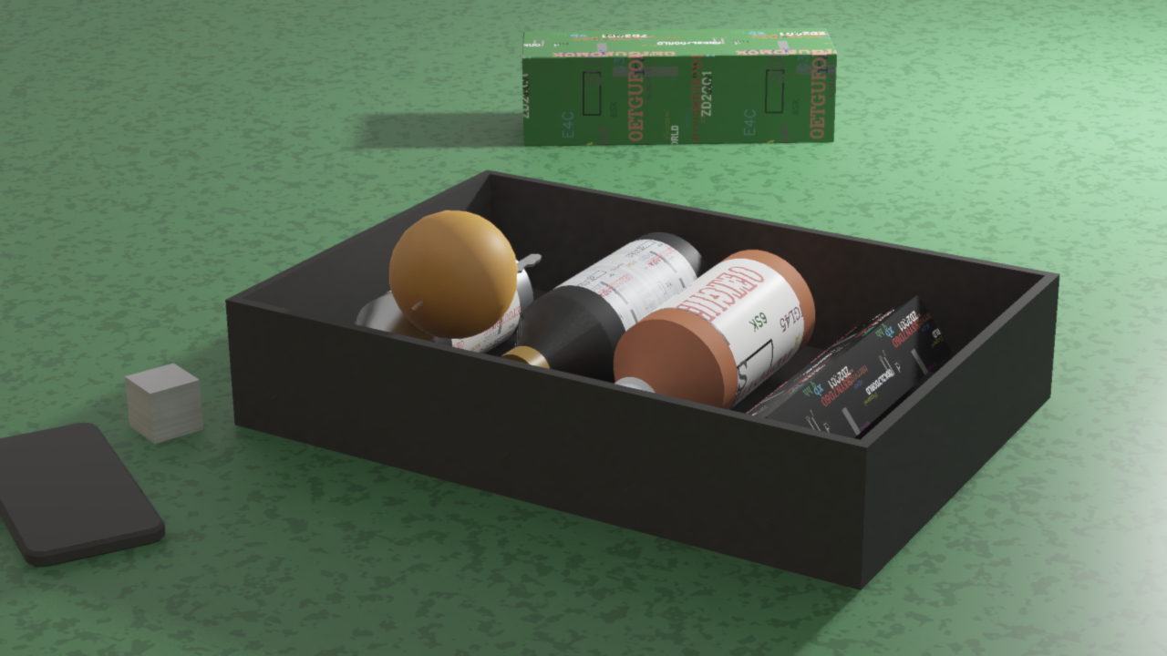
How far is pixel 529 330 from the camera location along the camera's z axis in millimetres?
1223

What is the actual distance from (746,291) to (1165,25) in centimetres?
96.2

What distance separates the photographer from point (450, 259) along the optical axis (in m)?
1.189

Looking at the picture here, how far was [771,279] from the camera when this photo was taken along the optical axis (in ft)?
4.058

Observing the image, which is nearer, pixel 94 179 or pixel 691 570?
pixel 691 570

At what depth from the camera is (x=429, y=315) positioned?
1202 millimetres

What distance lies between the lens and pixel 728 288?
121.6 centimetres

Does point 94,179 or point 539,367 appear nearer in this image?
point 539,367

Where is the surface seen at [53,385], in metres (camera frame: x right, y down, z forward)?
(-0.308, 0.034, 1.295)

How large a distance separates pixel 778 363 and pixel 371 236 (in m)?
0.256

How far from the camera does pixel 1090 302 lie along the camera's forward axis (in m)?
1.402

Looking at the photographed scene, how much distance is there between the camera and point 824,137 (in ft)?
5.617

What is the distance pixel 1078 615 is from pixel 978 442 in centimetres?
15.5

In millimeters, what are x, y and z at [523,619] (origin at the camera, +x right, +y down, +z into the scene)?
(-28, 136, 1038)

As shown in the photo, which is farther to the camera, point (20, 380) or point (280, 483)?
point (20, 380)

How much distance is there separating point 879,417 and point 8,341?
20.88 inches

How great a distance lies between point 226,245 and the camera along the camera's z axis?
151.3 cm
